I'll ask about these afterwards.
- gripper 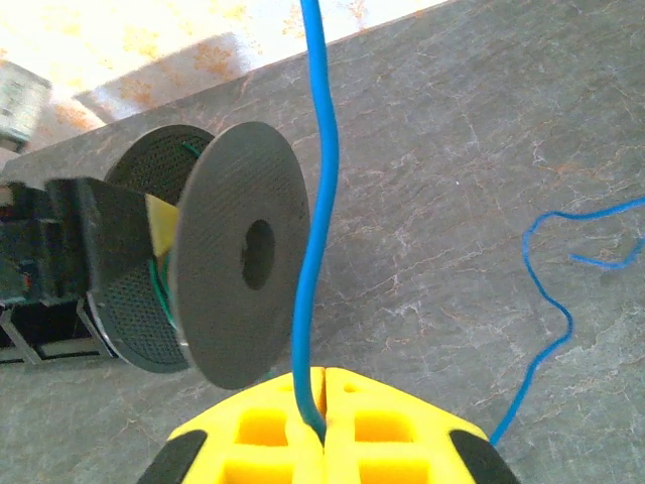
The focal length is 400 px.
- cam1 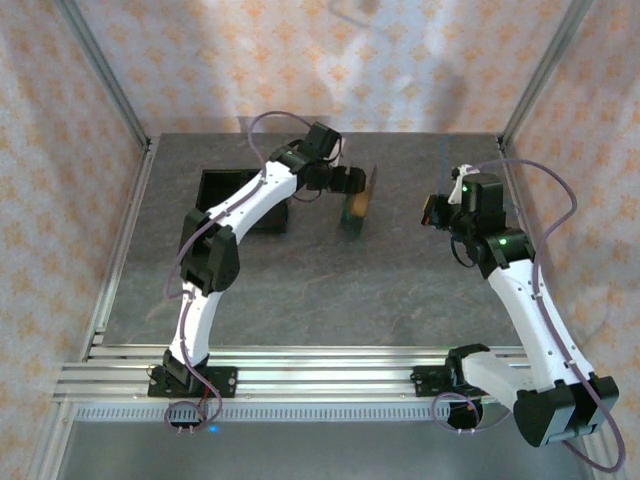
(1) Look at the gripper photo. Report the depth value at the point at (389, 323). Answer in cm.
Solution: Close to 34.9 cm.
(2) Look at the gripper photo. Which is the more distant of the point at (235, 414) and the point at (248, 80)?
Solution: The point at (248, 80) is more distant.
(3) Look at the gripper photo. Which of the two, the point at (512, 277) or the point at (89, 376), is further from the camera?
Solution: The point at (89, 376) is the farther one.
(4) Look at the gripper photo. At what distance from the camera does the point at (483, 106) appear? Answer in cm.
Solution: Close to 40.1 cm.
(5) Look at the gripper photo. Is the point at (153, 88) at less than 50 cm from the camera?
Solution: No
